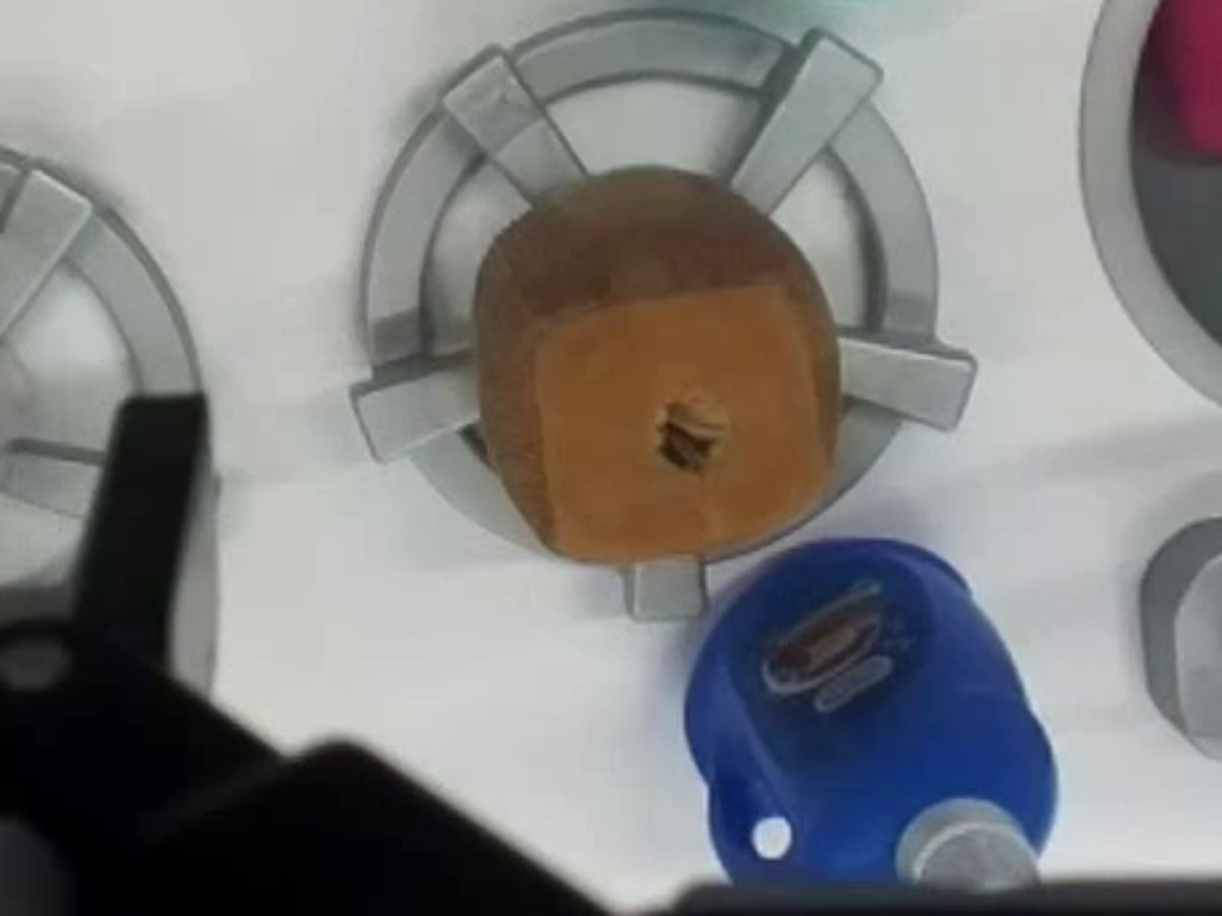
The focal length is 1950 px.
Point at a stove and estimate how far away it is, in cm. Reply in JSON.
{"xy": [193, 19], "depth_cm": 44.5}
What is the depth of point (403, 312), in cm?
45.7
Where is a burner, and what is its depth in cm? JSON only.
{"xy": [810, 115], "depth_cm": 42.8}
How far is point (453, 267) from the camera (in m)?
0.459
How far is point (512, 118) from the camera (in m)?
0.439
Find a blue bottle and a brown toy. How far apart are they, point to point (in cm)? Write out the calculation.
Blue bottle: pixel (869, 712), depth ≈ 39.9 cm
Brown toy: pixel (637, 352), depth ≈ 39.0 cm
Difference in the image plane ≈ 8.8 cm
Depth difference = 39.9 - 39.0 = 0.9 cm
Total distance = √(difference in the image plane² + depth difference²) = √(8.8² + 0.9²) = 8.8 cm
